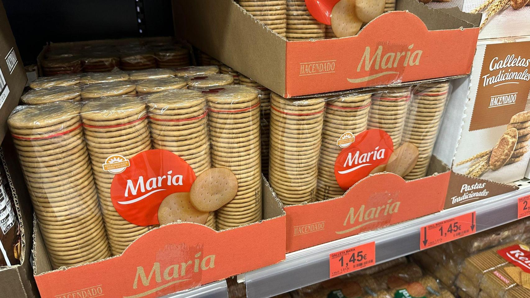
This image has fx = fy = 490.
Is it the case that the plastic-wrapped biscuit pack at [139, 162] lies farther from the camera than the red price tag at [447, 230]?
1. Yes
2. No

2

Range to point [489, 165]?
1. 39.5 centimeters
2. 24.3 centimeters
3. 14.9 centimeters
4. 64.2 centimeters

4

Tell me the distance from the viewpoint to point [404, 243].
1. 57.7 centimeters
2. 171.9 centimeters
3. 296.7 centimeters
4. 99.6 centimeters

1

Estimate how far from the lens the stack of round biscuit at [60, 181] is.
1. 78.5 centimeters
2. 44.4 centimeters

2

Tell me the distance between the camera and point [145, 141].
1. 208.9 centimeters
2. 45.8 centimeters
3. 97.8 centimeters

2

Compute the depth of point [79, 112] in camera coordinates.
1. 44.4 centimeters
2. 86.6 centimeters
3. 169.2 centimeters
4. 330.3 centimeters

1

If I drew a straight line from the red price tag at [447, 230] to the plastic-wrapped biscuit pack at [139, 162], how long would it be?
1. 38.5 centimeters
2. 79.8 centimeters
3. 18.6 centimeters
4. 9.0 centimeters

1

